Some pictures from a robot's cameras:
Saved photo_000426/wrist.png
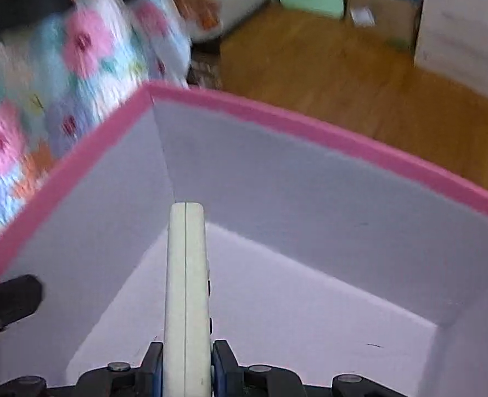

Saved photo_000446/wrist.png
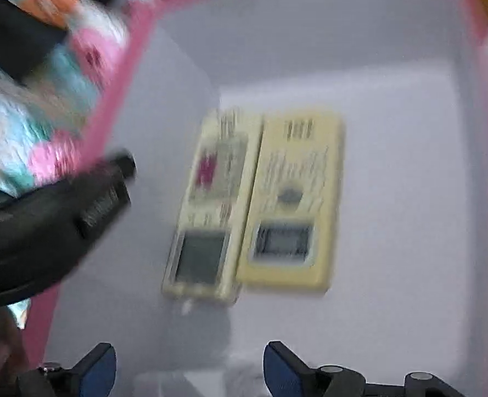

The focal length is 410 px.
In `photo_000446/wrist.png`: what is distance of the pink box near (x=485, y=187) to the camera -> Roughly 8.0 inches
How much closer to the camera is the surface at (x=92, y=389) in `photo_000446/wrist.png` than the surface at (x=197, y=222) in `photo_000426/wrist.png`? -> 2.8 inches
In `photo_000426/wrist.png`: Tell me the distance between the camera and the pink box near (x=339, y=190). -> Roughly 7.6 inches
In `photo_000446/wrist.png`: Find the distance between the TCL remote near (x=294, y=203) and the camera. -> Roughly 9.7 inches
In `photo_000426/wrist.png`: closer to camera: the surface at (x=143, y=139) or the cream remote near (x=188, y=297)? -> The cream remote near (x=188, y=297)
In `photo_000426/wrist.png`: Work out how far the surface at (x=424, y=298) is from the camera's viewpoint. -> Roughly 8.5 inches
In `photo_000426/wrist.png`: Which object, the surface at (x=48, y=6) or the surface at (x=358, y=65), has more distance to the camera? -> The surface at (x=358, y=65)
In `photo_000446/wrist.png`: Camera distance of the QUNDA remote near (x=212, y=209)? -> Roughly 10.7 inches
